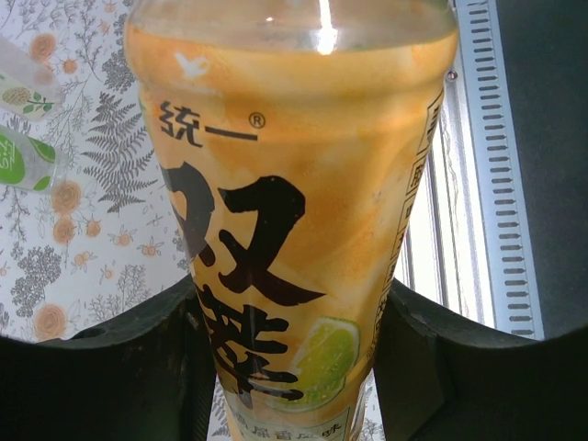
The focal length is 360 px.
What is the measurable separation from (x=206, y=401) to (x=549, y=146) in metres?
0.391

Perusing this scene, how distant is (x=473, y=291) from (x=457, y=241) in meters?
0.050

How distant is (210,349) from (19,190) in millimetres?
466

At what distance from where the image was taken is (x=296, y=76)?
49 mm

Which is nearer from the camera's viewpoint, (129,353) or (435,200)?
(129,353)

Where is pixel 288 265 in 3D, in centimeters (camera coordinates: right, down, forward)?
(0.0, 0.8, 6.8)

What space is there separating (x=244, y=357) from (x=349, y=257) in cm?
3.9

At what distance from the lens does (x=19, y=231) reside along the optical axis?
434 mm

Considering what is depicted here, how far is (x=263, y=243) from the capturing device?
0.216ft

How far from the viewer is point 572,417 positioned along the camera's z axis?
0.043 meters

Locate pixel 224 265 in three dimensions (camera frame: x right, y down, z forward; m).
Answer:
(-0.013, 0.009, 0.072)

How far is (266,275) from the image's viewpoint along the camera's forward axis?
0.070 metres

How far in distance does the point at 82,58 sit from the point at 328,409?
529 mm

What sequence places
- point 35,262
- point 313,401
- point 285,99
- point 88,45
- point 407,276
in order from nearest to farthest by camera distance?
point 285,99, point 313,401, point 407,276, point 35,262, point 88,45

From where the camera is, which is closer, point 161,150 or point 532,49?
point 161,150

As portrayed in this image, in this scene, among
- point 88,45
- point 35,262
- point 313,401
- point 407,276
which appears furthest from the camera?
point 88,45

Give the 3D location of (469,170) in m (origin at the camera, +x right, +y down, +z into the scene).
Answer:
(0.180, -0.051, 0.359)

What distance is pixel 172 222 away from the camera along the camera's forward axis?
402 mm

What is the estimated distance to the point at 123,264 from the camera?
0.404m

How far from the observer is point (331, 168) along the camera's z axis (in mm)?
58

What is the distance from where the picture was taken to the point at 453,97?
1.226 ft

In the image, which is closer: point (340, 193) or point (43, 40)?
point (340, 193)
